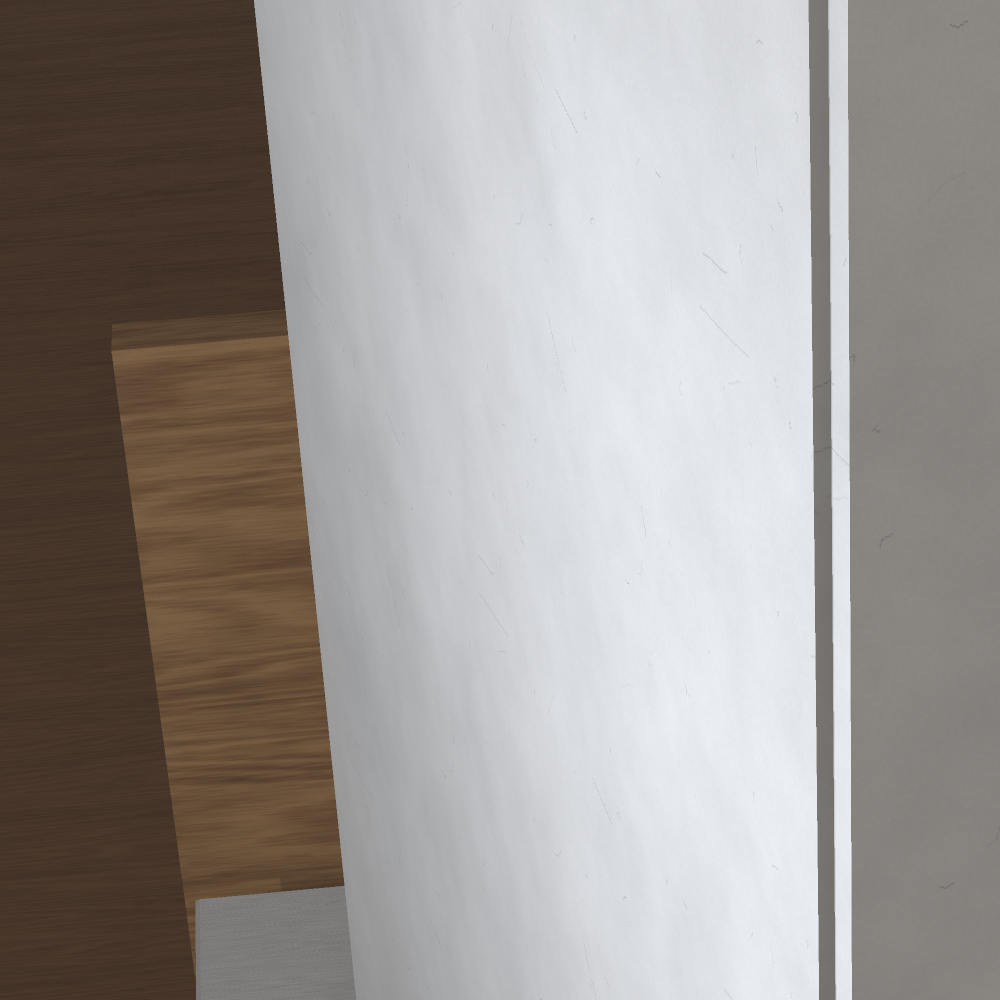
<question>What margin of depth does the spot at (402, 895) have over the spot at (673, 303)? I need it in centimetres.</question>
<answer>44.2 cm</answer>
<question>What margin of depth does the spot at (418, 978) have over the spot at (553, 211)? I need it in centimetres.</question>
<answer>37.0 cm</answer>
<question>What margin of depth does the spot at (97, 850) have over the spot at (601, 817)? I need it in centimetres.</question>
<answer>188.6 cm</answer>
